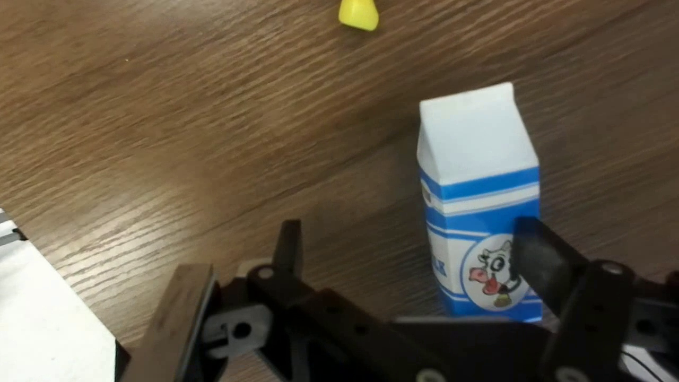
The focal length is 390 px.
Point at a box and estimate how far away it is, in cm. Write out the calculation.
Pixel: (485, 206)
Edge pixels: (426, 215), (539, 200)
Span in the image = √((539 − 426)² + (215 − 200)²) = 114 px
Actual span ≈ 4.3 cm
Depth = focal length × actual span / span in the image = 390 × 4.3 / 114 = 14.7 cm
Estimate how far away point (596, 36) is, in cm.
16.6
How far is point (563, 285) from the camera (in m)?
0.128
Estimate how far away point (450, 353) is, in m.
0.086
